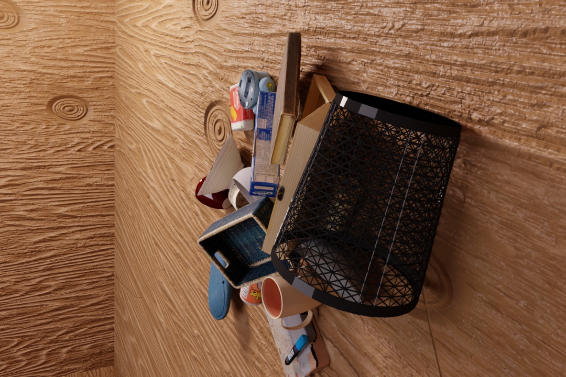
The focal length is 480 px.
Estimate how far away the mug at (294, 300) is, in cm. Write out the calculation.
Endpoints: (262, 283), (312, 318)
Real span ~ 11.9 cm
Apparent span = sqrt((312 - 262)**2 + (318 - 283)**2) = 61 px
Distance = focal length * real span / apparent span = 480 * 11.9 / 61 = 93.6 cm
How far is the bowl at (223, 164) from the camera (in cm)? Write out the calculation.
Endpoints: (231, 134), (199, 195)
Real span ~ 17.4 cm
Apparent span = sqrt((231 - 199)**2 + (195 - 134)**2) = 69 px
Distance = focal length * real span / apparent span = 480 * 17.4 / 69 = 121.0 cm
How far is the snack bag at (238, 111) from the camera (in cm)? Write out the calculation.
Endpoints: (237, 84), (238, 130)
Real span ~ 11.6 cm
Apparent span = sqrt((238 - 237)**2 + (130 - 84)**2) = 46 px
Distance = focal length * real span / apparent span = 480 * 11.6 / 46 = 121.0 cm
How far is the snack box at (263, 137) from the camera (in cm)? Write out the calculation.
Endpoints: (271, 92), (263, 196)
Real span ~ 21.1 cm
Apparent span = sqrt((271 - 263)**2 + (196 - 92)**2) = 104 px
Distance = focal length * real span / apparent span = 480 * 21.1 / 104 = 97.4 cm
